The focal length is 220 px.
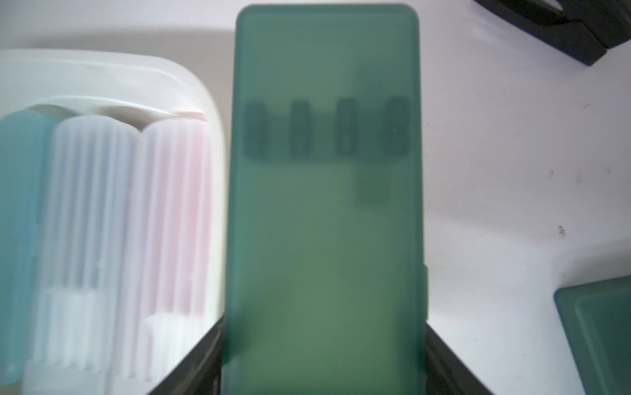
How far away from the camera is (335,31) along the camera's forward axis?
82 millimetres

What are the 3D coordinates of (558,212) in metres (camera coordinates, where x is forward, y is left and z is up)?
(0.160, -0.176, -0.011)

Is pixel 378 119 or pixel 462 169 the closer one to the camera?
pixel 378 119

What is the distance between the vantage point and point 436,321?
0.167 meters

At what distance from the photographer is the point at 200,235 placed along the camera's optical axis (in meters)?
0.159

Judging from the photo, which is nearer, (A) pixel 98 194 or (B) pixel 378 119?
(B) pixel 378 119

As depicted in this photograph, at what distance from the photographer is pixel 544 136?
0.165 m

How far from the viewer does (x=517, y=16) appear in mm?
168

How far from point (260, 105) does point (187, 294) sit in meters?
0.141

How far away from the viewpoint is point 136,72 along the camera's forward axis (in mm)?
161

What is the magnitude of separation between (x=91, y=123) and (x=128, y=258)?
0.110 m

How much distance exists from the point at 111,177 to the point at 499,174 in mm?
305

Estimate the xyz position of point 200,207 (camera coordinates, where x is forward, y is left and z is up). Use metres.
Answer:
(0.161, 0.084, -0.007)

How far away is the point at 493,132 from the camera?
17.1 centimetres

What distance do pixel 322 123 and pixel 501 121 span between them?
170mm

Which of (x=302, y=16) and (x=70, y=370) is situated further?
(x=70, y=370)

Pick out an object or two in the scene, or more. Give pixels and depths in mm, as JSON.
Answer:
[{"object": "green pencil case", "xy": [324, 205], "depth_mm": 78}]

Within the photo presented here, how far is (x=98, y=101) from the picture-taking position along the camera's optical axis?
187mm
